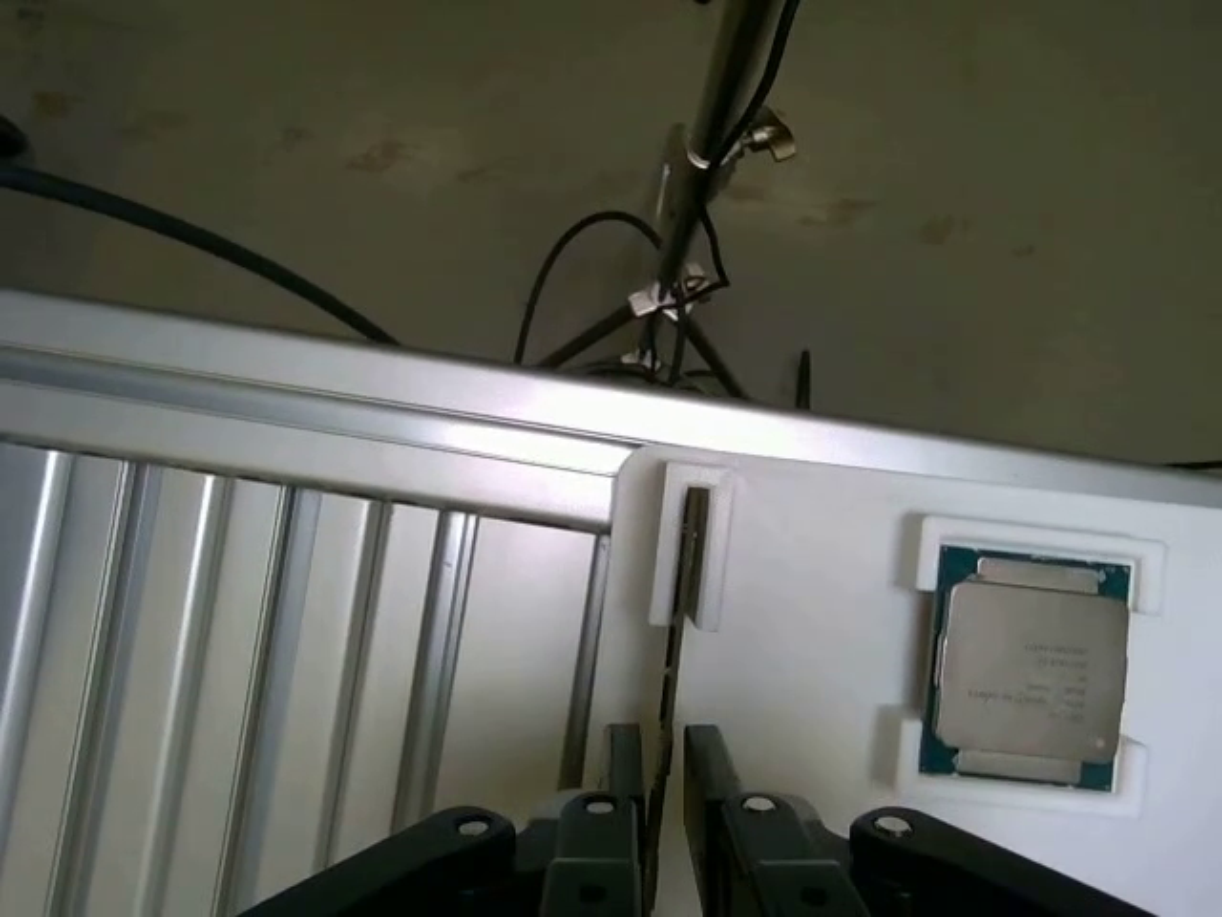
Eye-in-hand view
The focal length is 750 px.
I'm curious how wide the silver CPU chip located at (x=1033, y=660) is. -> Around 1.7 in
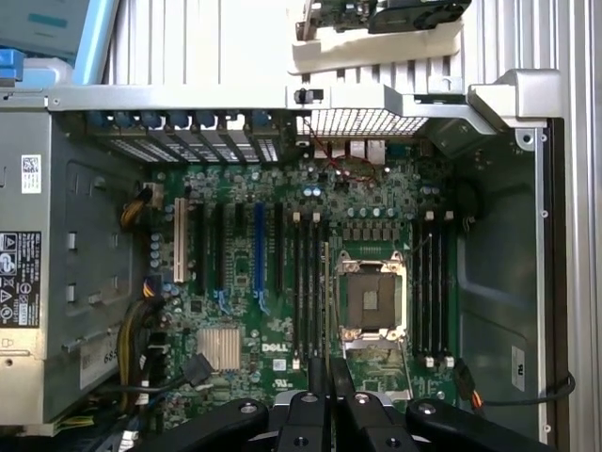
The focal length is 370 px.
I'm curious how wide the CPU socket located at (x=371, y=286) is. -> Around 2.8 in
